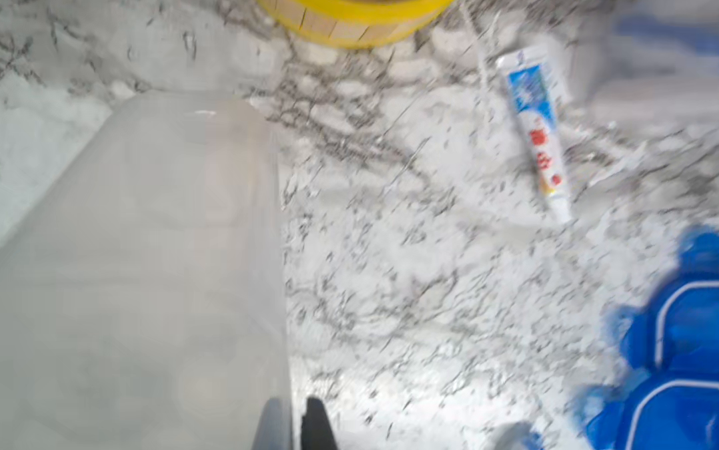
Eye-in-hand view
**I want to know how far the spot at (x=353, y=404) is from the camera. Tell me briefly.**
Estimated at 31.1 cm.

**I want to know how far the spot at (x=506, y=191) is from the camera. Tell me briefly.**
Estimated at 30.9 cm.

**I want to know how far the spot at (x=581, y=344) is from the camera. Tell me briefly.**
Estimated at 33.9 cm.

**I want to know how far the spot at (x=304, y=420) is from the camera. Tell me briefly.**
Estimated at 8.5 cm.

